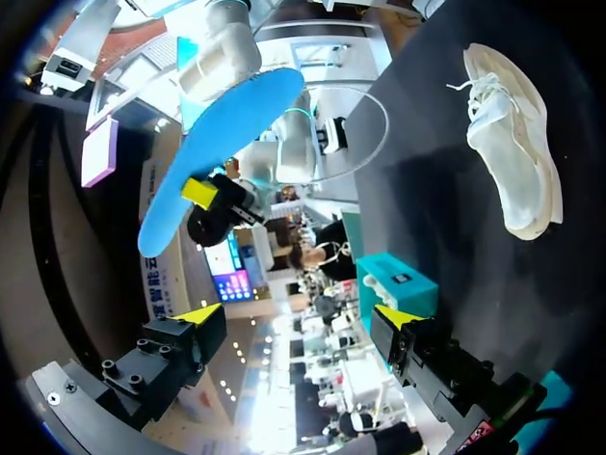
Which of the spot at pixel <298, 365> or the spot at pixel <347, 278> is the shorter distance from the camera?

spot at pixel <347, 278>

Which of the spot at pixel <226, 281> or the spot at pixel <193, 188> is the shorter distance from the camera?

spot at pixel <193, 188>

Which of the spot at pixel <270, 364> or the spot at pixel <162, 115> is the shorter distance from the camera?

spot at pixel <162, 115>

Please report the distance between the lens and the spot at pixel <355, 74>. (Unit: metres)

2.01

So how far is the spot at pixel <193, 188> from the spot at pixel <298, 365> (metres)?

6.54

Measure the straight-line distance from the spot at pixel <162, 115> to the spot at pixel <226, 281>. (Unit: metres)

5.36

